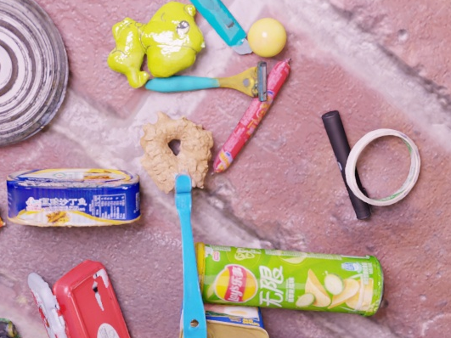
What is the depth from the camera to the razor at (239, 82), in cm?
83.7
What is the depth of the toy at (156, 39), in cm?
82.1
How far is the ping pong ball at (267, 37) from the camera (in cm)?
81.5
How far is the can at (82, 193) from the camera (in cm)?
86.1
